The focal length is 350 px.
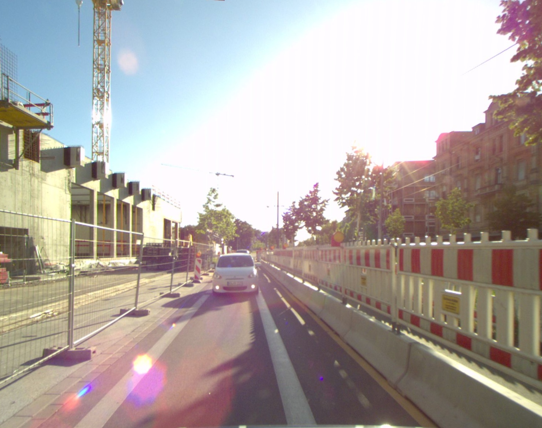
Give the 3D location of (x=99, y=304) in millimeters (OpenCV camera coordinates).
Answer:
(-5256, 2760, 9908)

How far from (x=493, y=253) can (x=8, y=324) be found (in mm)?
49705

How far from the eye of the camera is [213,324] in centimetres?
757

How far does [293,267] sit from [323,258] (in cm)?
518

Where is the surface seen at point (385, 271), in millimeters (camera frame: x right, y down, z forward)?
(1381, 726, 4309)

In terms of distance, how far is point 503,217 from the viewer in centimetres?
3396

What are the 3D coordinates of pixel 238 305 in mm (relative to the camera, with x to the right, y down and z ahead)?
(-1025, 2808, 10192)

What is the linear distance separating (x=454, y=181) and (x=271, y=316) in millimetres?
52182

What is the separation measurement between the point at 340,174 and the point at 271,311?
29.5 ft

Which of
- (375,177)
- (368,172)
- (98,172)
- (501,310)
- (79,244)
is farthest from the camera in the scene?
(79,244)

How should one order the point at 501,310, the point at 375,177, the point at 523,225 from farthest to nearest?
the point at 523,225, the point at 375,177, the point at 501,310

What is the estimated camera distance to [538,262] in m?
37.3

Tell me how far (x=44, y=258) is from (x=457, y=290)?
65.6 feet

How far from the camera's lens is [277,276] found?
60.9 ft

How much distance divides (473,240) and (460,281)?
5207 cm

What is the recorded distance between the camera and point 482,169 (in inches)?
1851

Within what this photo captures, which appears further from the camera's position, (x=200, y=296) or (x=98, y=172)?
(x=98, y=172)

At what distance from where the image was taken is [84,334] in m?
6.44

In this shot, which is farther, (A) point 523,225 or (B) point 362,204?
(A) point 523,225

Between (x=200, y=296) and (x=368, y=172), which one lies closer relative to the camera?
(x=200, y=296)

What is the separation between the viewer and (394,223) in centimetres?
3653

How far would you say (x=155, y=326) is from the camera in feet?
24.3

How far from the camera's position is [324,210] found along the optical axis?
2523 centimetres
